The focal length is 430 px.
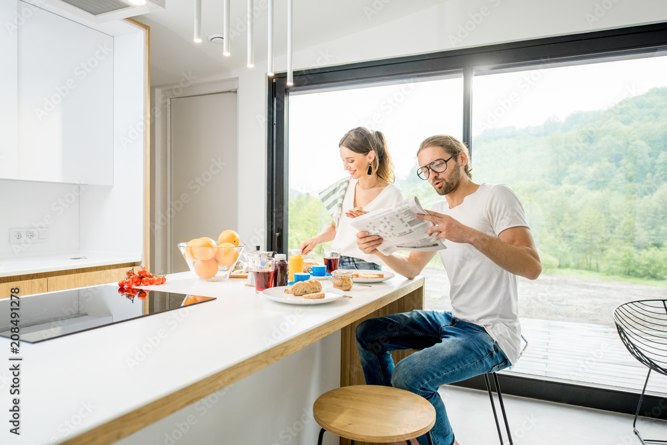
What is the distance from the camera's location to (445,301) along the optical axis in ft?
9.92

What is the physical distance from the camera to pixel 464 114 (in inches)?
115

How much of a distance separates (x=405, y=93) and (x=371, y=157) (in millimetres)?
1087

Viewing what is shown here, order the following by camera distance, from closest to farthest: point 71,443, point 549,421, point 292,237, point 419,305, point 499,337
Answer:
point 71,443 → point 499,337 → point 419,305 → point 549,421 → point 292,237

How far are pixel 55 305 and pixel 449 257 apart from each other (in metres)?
1.42

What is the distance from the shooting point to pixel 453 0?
2.90 meters

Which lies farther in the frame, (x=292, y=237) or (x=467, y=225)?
(x=292, y=237)

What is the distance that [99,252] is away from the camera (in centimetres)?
304

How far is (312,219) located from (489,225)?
1.99m

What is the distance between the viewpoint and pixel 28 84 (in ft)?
8.08

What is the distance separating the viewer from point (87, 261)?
2562 millimetres

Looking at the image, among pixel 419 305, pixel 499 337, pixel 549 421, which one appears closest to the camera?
pixel 499 337

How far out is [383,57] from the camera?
3.15m

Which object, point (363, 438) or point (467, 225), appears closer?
point (363, 438)

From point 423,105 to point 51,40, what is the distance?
7.97 ft

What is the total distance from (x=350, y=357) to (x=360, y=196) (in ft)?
2.78

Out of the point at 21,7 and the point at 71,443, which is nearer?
the point at 71,443

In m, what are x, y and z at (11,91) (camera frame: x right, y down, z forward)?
(-1.77, -0.72, 2.37)

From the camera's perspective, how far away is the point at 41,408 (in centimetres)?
57

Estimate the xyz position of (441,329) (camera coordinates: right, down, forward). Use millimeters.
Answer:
(443, 436, 1754)

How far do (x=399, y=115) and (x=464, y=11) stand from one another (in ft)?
2.63

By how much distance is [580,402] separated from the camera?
262 cm

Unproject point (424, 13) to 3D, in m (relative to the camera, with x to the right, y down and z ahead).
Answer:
(0.63, -1.46, 2.99)
